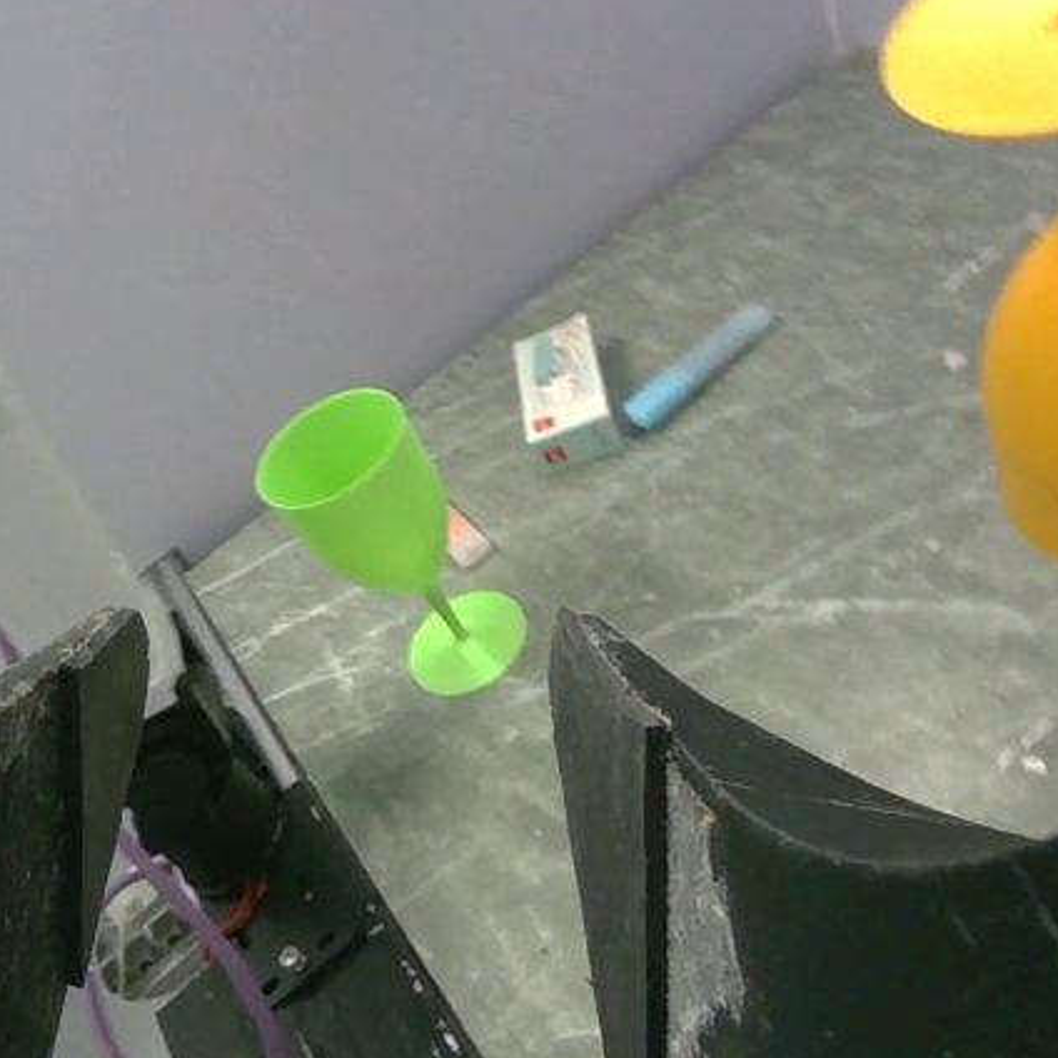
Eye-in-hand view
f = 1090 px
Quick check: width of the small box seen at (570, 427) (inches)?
2.1 inches
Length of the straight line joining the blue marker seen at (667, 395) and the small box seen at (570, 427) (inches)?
2.6 inches
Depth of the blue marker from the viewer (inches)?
26.9 inches
